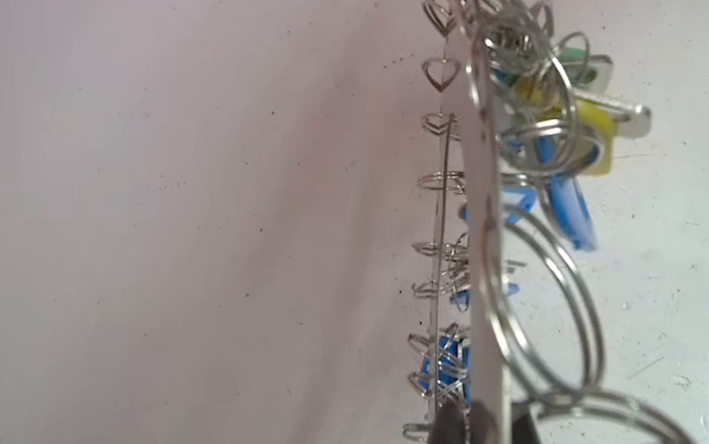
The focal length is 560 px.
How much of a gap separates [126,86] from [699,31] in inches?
15.19

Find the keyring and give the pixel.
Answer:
[476,151]

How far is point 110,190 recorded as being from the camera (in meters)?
0.420

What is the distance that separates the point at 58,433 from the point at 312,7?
0.285 m

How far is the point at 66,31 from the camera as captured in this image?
1.526 ft

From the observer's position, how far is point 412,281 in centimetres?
32.6

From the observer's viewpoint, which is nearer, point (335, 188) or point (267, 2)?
point (335, 188)

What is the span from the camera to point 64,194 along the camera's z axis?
1.428 feet

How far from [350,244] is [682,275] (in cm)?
18.6

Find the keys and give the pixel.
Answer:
(576, 135)

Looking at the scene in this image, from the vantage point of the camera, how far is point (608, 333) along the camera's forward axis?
27.9 centimetres

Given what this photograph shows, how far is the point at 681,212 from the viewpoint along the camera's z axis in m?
0.270

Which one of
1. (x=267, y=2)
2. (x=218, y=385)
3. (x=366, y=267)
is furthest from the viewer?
(x=267, y=2)

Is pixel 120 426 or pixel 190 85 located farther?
pixel 190 85

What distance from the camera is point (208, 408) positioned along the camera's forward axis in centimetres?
36.3

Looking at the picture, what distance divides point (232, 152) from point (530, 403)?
0.322 metres

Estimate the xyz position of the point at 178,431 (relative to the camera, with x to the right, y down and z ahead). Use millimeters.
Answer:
(-92, 105, 369)

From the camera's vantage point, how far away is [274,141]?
376mm

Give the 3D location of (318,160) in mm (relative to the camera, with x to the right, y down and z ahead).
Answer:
(-19, -38, 361)
